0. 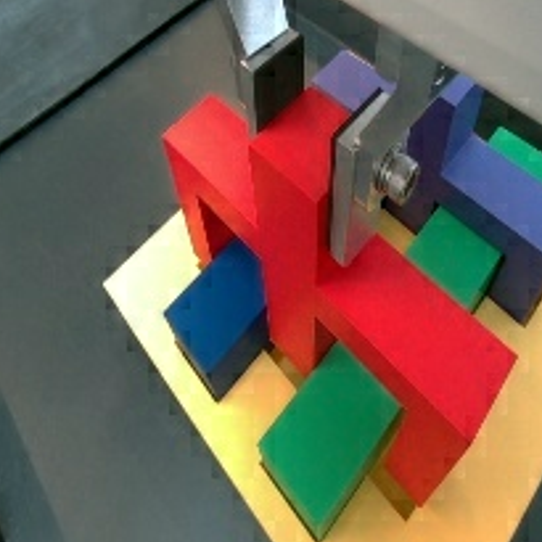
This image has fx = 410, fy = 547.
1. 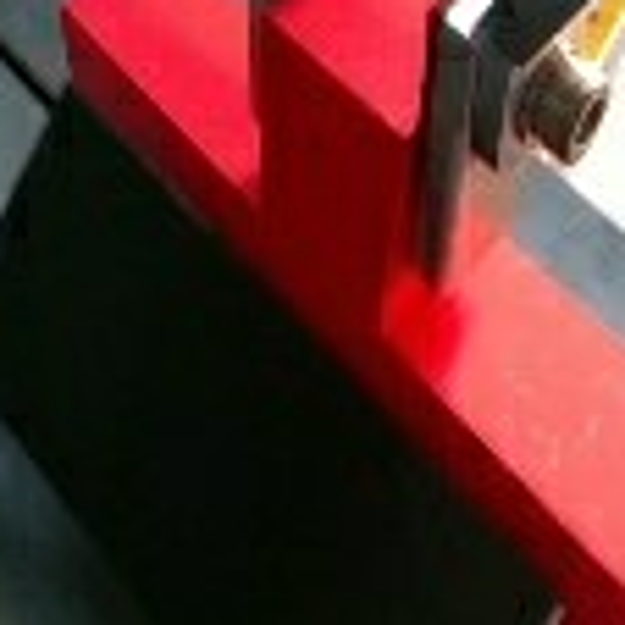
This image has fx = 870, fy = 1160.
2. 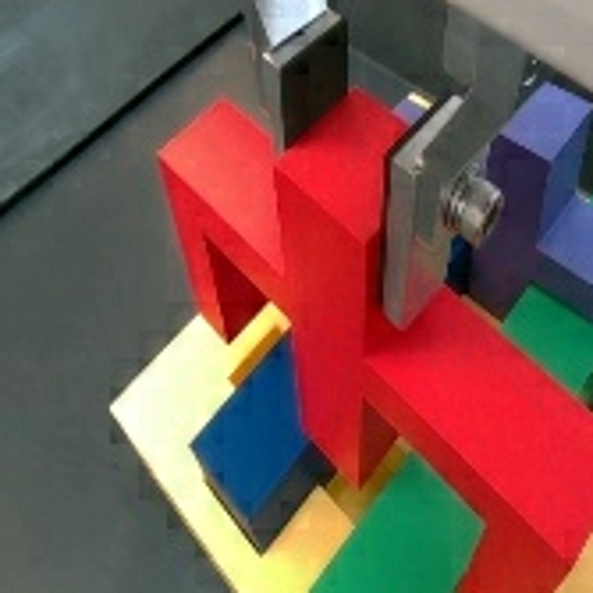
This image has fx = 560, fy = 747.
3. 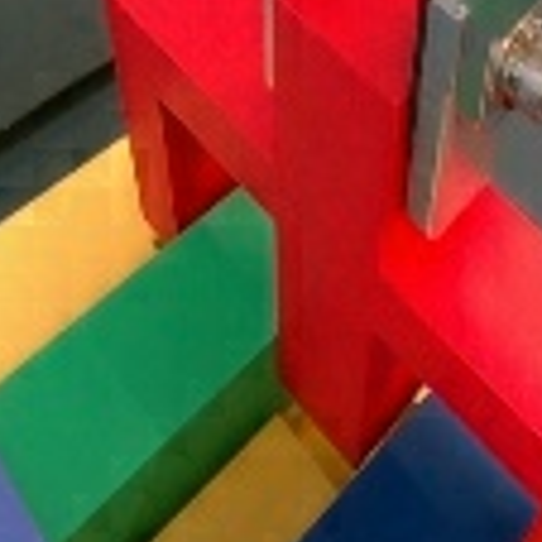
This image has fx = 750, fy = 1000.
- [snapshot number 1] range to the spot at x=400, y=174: 12.8 centimeters.
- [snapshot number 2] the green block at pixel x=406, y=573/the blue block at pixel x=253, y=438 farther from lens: The blue block.
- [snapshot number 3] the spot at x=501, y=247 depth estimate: 14.7 centimeters.
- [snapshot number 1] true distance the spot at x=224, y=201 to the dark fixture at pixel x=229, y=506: 4.3 centimeters.
